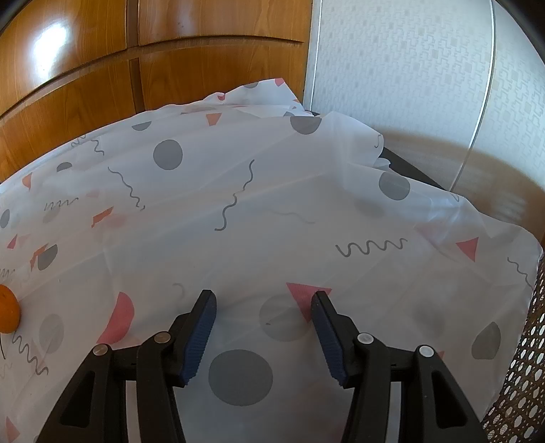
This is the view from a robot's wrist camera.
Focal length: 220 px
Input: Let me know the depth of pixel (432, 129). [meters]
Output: 0.273 m
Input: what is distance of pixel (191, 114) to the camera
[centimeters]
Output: 27.1 cm
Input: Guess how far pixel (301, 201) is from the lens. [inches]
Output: 7.3 in
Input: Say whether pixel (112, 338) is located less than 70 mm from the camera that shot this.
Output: nope
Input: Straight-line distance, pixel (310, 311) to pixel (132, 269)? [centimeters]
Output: 11.7 cm
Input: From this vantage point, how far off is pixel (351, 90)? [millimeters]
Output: 382 mm
